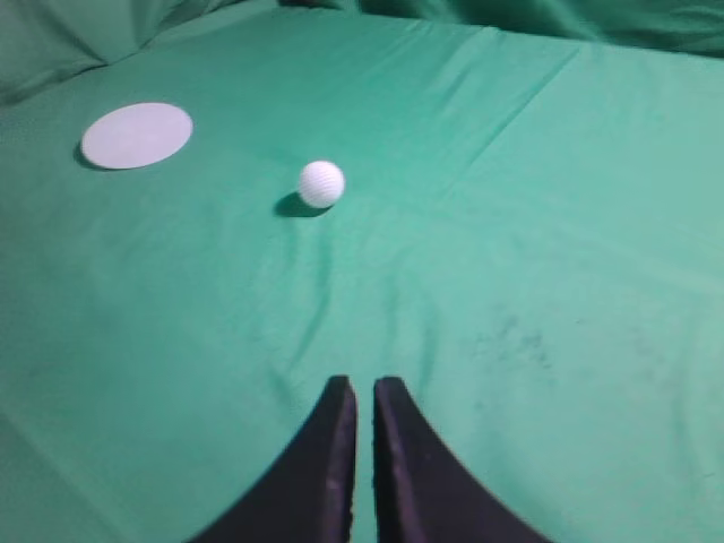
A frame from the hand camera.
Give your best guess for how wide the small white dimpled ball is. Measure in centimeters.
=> 3.9 cm
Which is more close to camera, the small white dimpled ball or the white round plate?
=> the small white dimpled ball
